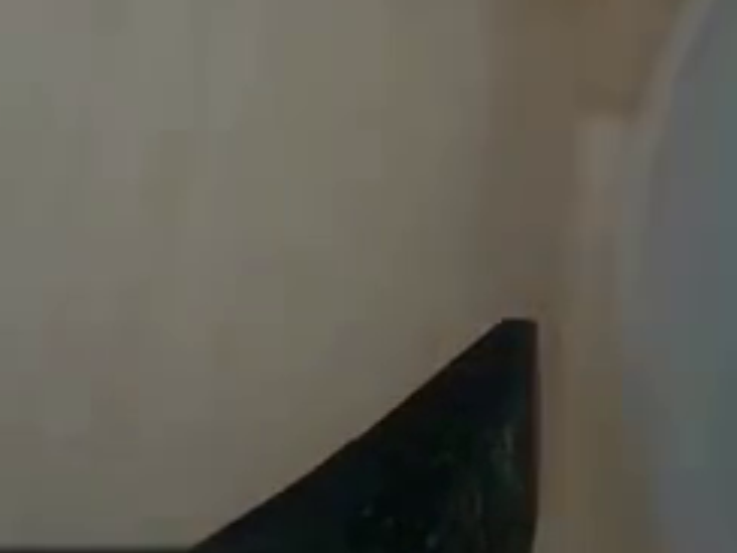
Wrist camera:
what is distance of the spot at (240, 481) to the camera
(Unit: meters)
I'd say 0.147m.
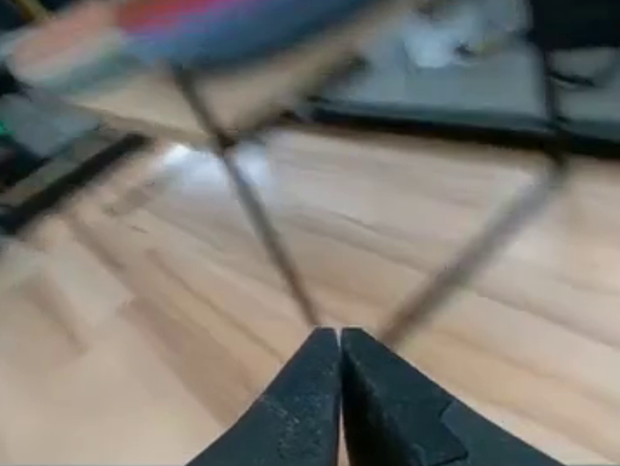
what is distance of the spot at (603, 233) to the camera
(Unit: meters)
I'd say 0.306m.
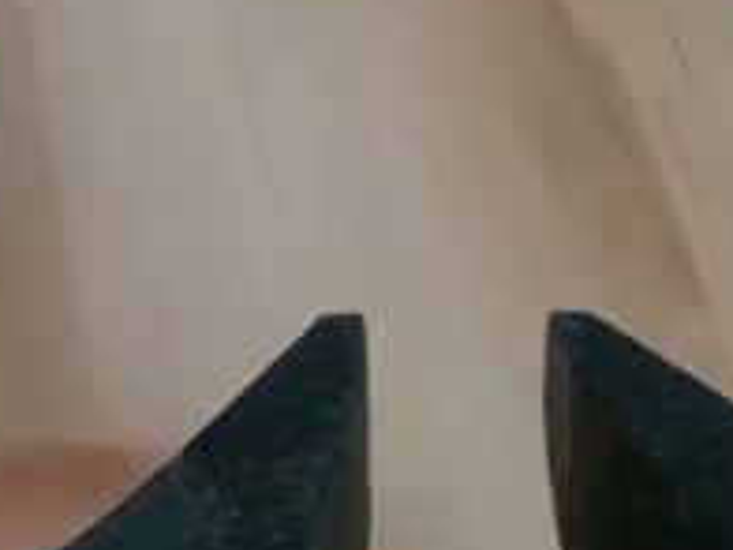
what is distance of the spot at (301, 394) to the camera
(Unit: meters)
I'd say 0.090m.
